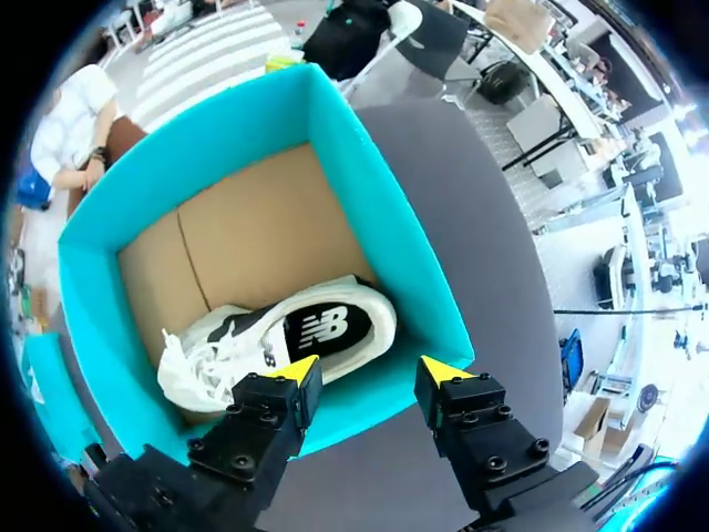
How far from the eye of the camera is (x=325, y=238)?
0.900ft

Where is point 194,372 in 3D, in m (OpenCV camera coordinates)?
(-0.160, 0.091, 0.153)

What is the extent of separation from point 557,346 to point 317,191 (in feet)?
1.839

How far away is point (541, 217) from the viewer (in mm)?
1417

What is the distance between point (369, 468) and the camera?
0.876ft

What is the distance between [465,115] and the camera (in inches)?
14.20

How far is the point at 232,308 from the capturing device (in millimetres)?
227

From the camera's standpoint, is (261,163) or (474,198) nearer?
(261,163)

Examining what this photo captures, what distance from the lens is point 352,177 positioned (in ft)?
0.680

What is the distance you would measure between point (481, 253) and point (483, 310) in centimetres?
8.9

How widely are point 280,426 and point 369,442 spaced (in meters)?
0.289

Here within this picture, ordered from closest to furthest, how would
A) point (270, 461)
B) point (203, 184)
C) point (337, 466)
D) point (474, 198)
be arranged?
point (270, 461) → point (203, 184) → point (337, 466) → point (474, 198)

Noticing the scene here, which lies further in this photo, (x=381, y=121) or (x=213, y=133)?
(x=381, y=121)

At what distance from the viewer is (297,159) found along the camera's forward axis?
27.0 centimetres

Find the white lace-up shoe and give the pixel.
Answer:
(298, 331)

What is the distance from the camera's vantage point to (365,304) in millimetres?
168

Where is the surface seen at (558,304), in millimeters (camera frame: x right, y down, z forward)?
(1486, 249, 1381)

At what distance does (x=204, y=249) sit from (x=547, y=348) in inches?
24.38
